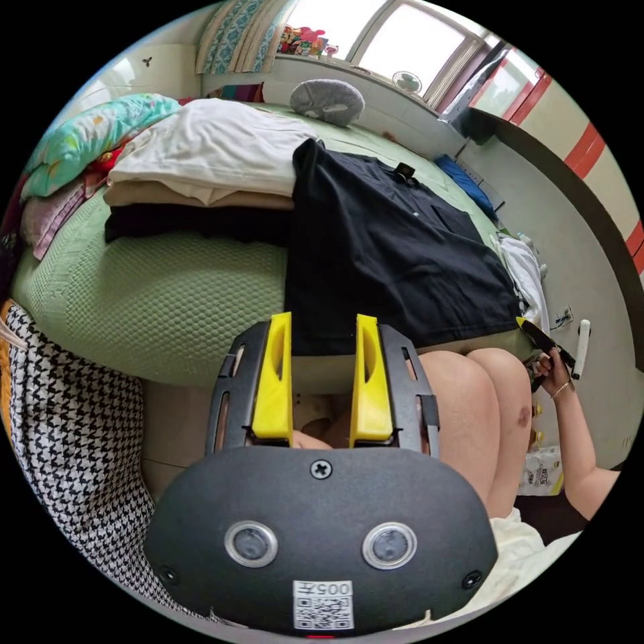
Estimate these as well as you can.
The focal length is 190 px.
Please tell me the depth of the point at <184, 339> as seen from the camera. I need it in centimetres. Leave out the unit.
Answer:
18
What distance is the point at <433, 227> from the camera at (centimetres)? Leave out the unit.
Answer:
39
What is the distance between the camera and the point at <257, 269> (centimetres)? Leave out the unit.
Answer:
22
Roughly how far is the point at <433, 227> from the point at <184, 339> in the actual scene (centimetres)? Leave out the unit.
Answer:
55
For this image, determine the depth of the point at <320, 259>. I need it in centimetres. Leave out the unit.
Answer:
23
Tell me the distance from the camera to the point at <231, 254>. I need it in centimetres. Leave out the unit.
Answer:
21
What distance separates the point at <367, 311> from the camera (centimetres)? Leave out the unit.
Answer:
25
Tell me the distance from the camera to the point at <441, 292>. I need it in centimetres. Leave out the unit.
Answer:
30
